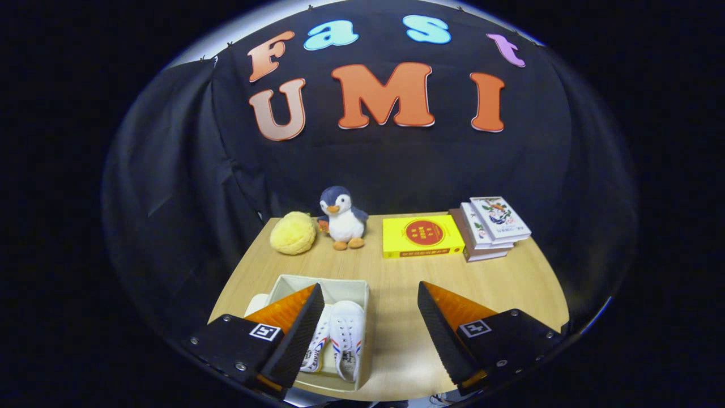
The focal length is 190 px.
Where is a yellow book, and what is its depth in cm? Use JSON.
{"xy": [422, 236], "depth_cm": 59.4}
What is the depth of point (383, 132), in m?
0.675
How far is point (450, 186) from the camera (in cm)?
76.3
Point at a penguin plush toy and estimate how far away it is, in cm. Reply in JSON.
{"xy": [342, 218], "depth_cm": 59.0}
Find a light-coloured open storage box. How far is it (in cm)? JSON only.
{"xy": [340, 284], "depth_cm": 33.6}
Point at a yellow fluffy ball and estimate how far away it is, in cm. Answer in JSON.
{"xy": [293, 233], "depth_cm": 56.7}
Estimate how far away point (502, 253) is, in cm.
48.9
